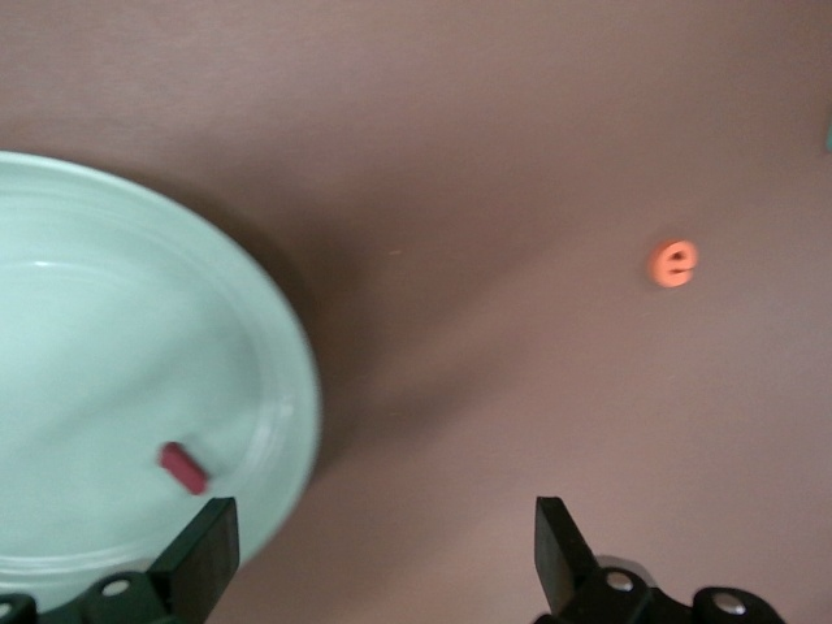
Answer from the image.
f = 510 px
- distance, fingertips to the green plate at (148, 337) (inches): 5
